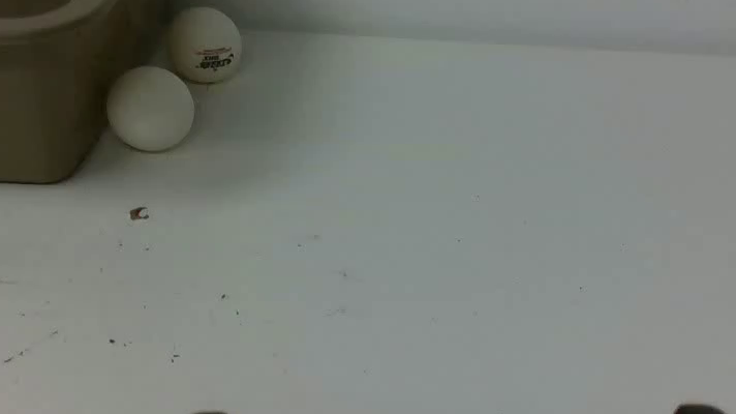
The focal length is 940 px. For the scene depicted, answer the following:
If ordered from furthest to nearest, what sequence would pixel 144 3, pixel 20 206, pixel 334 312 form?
1. pixel 144 3
2. pixel 20 206
3. pixel 334 312

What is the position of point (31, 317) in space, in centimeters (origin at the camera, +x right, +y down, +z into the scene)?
(-12.9, 4.2, 36.8)

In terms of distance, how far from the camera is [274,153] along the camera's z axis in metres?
0.468

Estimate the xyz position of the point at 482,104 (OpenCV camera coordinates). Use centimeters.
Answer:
(6.3, -5.7, 51.3)

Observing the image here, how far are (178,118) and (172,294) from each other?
0.112 metres

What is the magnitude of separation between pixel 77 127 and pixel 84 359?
126 mm

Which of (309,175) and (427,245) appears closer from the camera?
(427,245)

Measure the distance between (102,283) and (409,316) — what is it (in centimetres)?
12.5

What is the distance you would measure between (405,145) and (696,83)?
0.609 feet

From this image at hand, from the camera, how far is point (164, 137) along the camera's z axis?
0.461 m

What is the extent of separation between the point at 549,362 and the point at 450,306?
47 mm

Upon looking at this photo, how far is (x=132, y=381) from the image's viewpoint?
339mm

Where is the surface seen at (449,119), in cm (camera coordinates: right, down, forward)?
(4.3, -4.6, 49.7)

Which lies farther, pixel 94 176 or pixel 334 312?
pixel 94 176

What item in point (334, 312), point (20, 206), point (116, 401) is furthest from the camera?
point (20, 206)

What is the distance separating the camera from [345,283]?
0.385m

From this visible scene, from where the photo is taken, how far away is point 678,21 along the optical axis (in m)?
0.567

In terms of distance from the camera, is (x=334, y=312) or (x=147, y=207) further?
(x=147, y=207)

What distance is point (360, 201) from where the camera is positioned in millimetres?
435

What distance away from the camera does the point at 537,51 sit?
56.7 centimetres

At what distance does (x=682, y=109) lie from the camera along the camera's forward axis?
1.672 feet

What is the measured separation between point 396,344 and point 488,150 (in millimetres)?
150

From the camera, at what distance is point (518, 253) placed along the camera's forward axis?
1.319 feet
